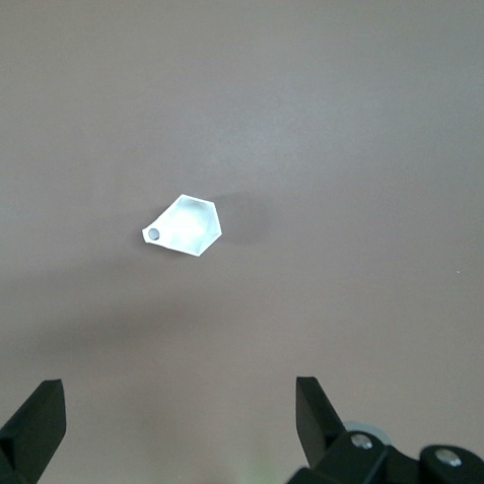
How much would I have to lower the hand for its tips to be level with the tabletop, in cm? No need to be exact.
48 cm.
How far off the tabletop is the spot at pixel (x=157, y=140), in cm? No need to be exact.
0 cm.
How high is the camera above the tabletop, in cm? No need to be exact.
63 cm.
